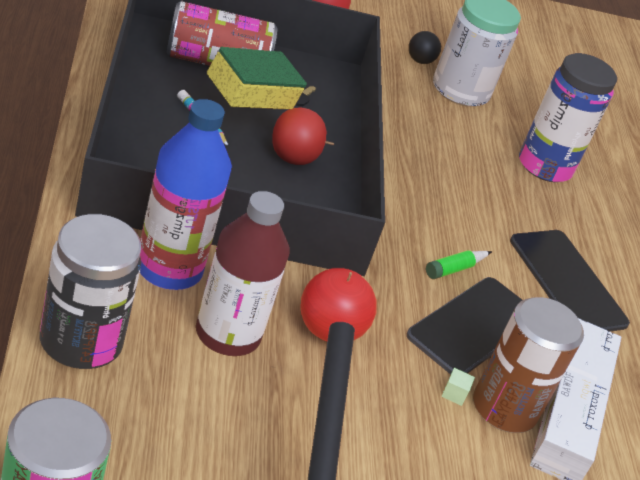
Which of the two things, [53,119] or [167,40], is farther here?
[53,119]

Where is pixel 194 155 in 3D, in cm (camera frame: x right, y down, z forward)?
(-11.2, -7.5, 110.5)

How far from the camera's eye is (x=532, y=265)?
1354mm

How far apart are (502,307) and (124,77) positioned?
1.665 feet

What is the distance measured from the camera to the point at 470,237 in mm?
1377

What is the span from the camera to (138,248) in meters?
1.042

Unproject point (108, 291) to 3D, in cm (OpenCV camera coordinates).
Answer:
(-17.5, 4.3, 102.9)

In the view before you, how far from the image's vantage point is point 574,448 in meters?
1.118

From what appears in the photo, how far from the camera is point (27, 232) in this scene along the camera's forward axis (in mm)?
2113

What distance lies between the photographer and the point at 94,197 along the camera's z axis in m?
1.222

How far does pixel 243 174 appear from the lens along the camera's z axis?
135.3cm

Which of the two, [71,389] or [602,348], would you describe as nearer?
[71,389]

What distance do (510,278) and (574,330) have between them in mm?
234

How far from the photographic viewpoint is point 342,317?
115.4cm

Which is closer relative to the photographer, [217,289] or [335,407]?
[335,407]

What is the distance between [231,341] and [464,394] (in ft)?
0.739

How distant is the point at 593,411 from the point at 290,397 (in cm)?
28.4
